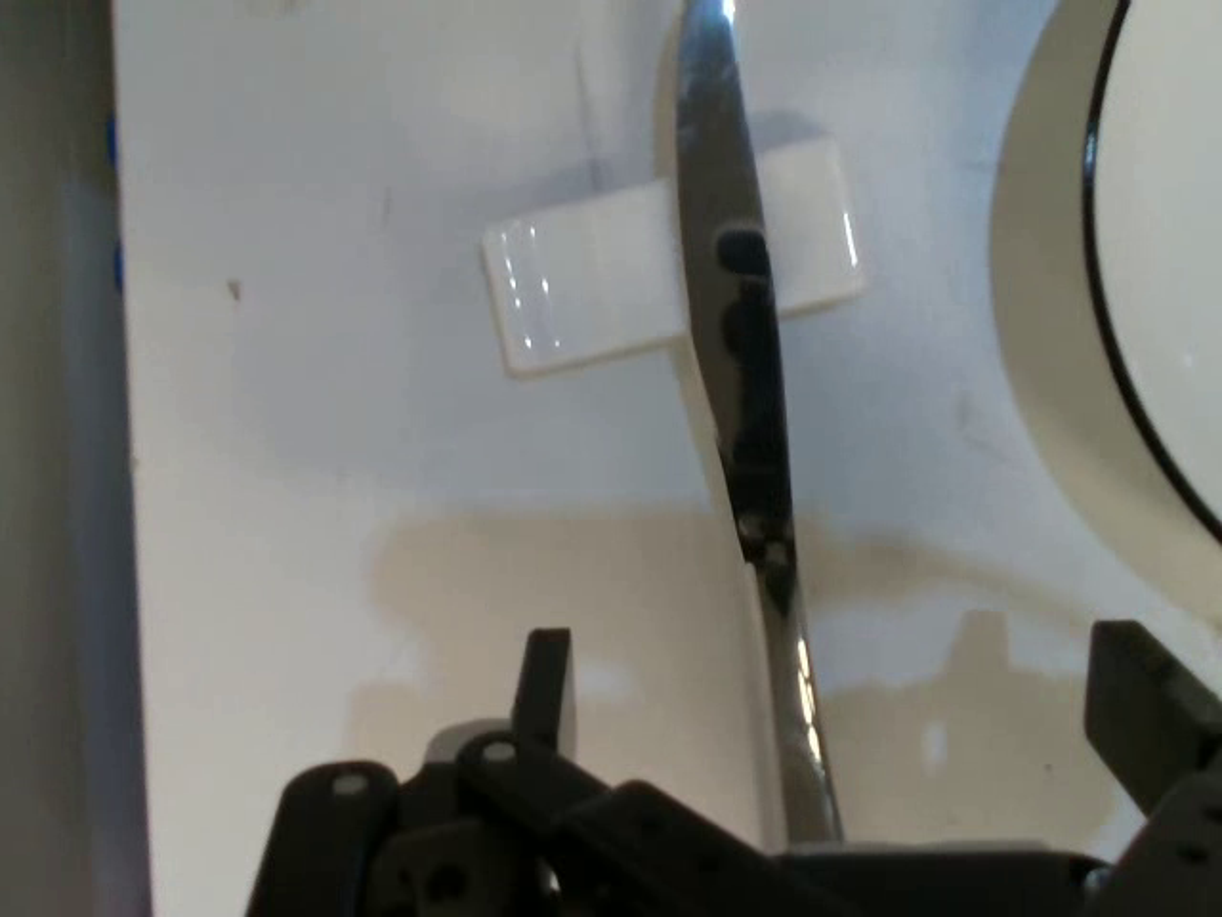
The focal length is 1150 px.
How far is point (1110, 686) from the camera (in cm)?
16.6
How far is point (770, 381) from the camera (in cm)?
22.4
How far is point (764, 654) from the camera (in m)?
0.236
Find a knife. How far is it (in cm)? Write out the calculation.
Pixel: (732, 306)
Endpoints: (714, 426), (784, 417)
Span in pixels = √((784 − 714)² + (426 − 417)²) = 71 px
True span ≈ 1.4 cm
Distance from the camera = focal length × true span / span in pixels = 1150 × 1.4 / 71 = 22.7 cm
